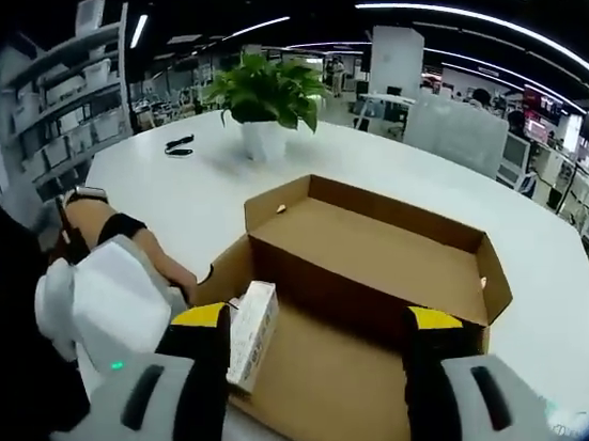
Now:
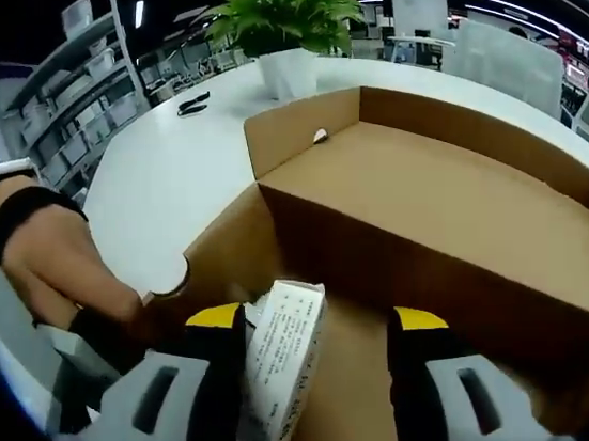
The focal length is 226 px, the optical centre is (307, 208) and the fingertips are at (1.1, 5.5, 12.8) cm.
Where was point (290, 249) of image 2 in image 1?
[260, 269]
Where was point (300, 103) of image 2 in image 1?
[273, 190]
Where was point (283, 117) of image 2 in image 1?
[264, 200]
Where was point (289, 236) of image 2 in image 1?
[260, 263]
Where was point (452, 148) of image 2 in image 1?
[364, 220]
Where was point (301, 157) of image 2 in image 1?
[271, 222]
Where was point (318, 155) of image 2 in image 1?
[280, 221]
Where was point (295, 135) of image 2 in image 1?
[269, 209]
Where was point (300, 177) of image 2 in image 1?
[272, 234]
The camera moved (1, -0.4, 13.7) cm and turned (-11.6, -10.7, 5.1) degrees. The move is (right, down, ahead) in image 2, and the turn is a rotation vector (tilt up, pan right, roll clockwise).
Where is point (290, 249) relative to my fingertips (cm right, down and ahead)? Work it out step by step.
Same point in image 1: (260, 269)
Lens distortion: too large to triangulate
Depth ≈ 16.4 cm
Right of the camera = (x − centre x) × depth ÷ focal length = (290 − 307) × 16.4 ÷ 226 = -1.2 cm
Down from the camera = (y − centre y) × depth ÷ focal length = (249 − 208) × 16.4 ÷ 226 = 3.0 cm
From the fingertips = (right, down, depth) − fingertips = (-1.2, 3.0, 16.4) − (1.1, 5.5, 12.8) = (-2.3, -2.5, 3.6) cm
Between the fingers? no
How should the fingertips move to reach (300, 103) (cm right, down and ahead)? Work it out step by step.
Same point in image 1: (273, 190)
Lens distortion: too large to triangulate
Depth ≈ 15.1 cm
Right of the camera ≈ -0.4 cm
Down from the camera ≈ -7.6 cm
From the fingertips = (right, down, depth) − fingertips = (-0.4, -7.6, 15.1) − (1.1, 5.5, 12.8) = (-1.5, -13.1, 2.3) cm
Between the fingers? no
